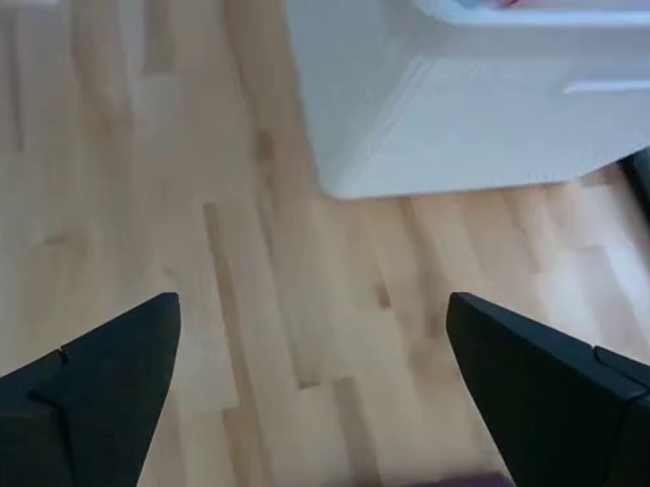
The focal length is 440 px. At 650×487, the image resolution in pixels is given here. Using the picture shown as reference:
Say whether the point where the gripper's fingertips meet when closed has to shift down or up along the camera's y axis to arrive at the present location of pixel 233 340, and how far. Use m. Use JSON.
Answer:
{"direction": "down", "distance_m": 0.053}

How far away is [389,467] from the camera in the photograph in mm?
319

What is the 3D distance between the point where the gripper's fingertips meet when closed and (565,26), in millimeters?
158

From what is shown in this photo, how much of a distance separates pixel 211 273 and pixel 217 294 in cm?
1.6

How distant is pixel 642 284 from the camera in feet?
1.38

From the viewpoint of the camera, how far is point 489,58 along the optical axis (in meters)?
0.20

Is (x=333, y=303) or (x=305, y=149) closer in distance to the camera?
(x=333, y=303)

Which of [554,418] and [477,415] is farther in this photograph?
[477,415]

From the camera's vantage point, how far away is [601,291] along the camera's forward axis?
409mm

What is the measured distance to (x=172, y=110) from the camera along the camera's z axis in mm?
365

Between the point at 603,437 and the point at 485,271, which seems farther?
the point at 485,271

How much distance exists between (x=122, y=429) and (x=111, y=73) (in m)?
0.37

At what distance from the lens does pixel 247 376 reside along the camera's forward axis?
1.029 feet

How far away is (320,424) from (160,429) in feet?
0.36

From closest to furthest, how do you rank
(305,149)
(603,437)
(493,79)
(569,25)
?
(603,437), (569,25), (493,79), (305,149)

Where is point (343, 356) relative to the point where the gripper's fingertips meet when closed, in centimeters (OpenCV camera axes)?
(1.2, 6.7, 22.6)

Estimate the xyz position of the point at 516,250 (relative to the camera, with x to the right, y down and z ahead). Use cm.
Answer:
(16.6, 0.7, 40.1)

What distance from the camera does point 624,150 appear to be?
1.200ft

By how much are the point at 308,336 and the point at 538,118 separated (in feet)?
0.69

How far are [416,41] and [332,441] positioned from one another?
10.29 inches

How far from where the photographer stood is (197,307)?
32.0 centimetres

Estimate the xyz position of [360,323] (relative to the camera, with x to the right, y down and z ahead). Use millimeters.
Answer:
(27, 62, 347)

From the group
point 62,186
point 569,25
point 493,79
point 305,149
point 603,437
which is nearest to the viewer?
point 603,437

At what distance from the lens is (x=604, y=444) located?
68 mm

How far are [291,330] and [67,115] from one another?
0.826ft

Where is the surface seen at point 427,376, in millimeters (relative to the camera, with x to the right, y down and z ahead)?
(78, 102, 346)

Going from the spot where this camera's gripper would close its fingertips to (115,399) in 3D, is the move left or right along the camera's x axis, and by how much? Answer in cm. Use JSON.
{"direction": "left", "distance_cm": 3.5}
